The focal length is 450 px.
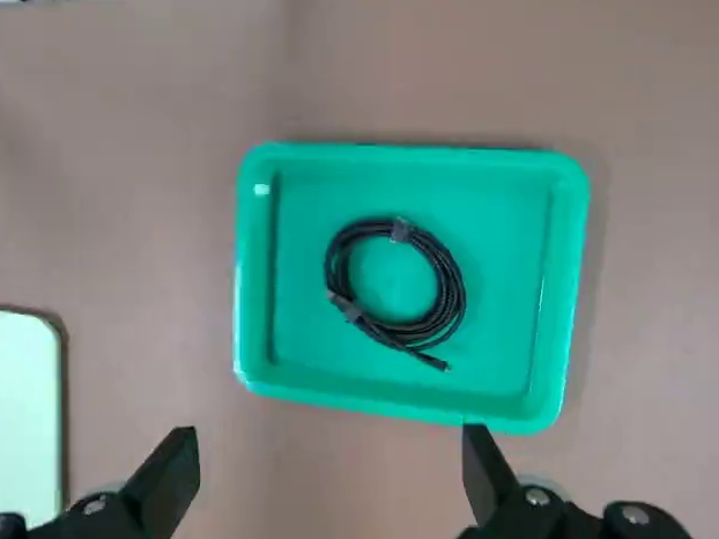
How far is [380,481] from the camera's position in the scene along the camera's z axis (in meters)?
0.493

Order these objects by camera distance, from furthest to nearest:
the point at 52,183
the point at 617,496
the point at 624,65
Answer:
the point at 52,183 → the point at 617,496 → the point at 624,65

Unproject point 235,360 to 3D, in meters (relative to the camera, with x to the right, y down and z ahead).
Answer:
(-0.135, 0.099, 0.487)

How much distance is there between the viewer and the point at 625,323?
42.0cm

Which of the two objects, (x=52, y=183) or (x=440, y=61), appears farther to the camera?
(x=52, y=183)

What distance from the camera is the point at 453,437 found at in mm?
469

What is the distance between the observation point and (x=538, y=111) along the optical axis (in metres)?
0.417

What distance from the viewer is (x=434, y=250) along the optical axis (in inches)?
16.97

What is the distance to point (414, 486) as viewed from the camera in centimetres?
48.5

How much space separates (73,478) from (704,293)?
0.760 metres

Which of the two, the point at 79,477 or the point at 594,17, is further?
the point at 79,477

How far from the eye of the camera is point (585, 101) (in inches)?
16.05

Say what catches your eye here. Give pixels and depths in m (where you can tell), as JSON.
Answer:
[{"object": "deep green plastic tray", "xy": [509, 373], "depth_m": 0.447}, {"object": "thinner coiled black cable", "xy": [453, 294]}]

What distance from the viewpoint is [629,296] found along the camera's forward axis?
1.369 ft

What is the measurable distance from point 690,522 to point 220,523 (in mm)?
507

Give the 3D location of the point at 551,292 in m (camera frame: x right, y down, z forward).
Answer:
(0.181, 0.021, 0.420)

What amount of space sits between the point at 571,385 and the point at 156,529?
0.420m

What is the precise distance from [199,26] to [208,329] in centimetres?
33.5
